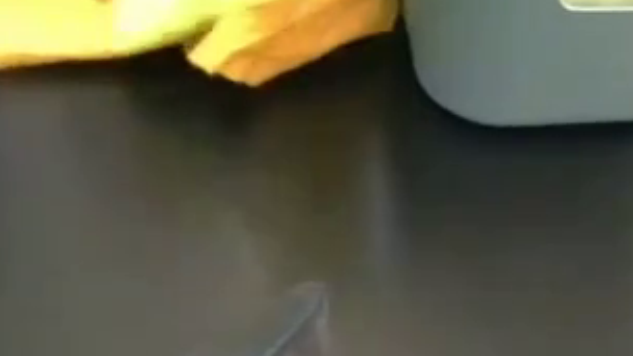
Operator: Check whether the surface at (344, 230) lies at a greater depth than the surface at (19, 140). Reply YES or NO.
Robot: NO.
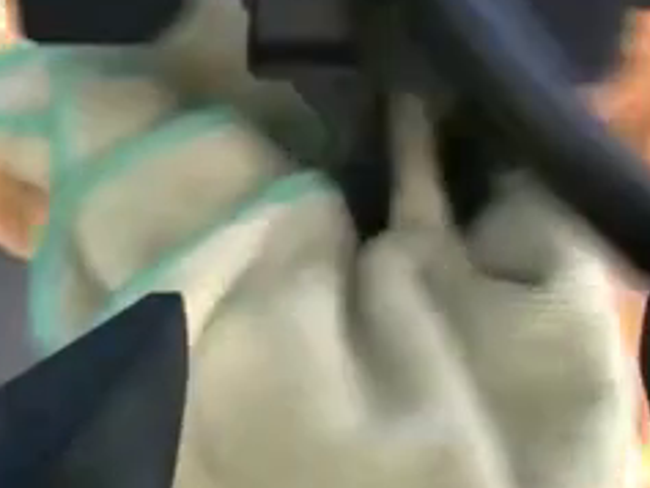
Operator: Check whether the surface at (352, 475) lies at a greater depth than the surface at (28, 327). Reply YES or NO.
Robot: NO.
